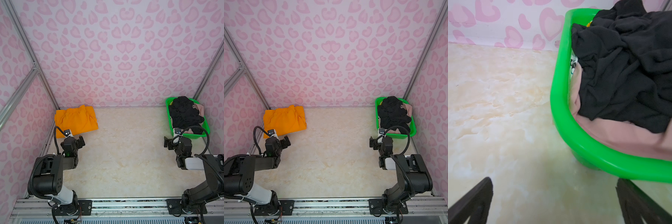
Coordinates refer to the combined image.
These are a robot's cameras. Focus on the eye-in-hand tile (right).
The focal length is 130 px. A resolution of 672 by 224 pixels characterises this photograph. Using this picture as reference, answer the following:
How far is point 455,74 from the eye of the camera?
26.2 cm

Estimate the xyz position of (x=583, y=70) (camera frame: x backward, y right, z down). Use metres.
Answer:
(-0.211, 0.038, -0.064)

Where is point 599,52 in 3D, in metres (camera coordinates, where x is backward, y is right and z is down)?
(-0.194, 0.060, -0.085)

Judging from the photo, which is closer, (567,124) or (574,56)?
(567,124)

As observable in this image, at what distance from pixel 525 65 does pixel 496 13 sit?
163 millimetres

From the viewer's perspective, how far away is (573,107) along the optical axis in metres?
0.150

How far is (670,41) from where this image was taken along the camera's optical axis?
6.54 inches

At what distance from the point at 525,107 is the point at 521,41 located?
0.252 metres

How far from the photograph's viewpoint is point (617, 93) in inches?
6.60

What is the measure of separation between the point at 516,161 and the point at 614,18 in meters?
0.332

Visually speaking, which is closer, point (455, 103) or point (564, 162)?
point (564, 162)

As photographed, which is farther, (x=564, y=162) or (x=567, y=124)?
(x=564, y=162)

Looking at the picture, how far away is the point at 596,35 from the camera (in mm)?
197

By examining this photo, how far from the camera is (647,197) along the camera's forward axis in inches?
2.90

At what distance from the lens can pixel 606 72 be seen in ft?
0.589

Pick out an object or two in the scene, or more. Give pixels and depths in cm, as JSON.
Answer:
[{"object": "green basket", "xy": [562, 116], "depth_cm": 10.1}]

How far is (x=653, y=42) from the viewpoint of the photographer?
0.166m

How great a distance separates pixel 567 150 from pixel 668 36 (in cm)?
19.3
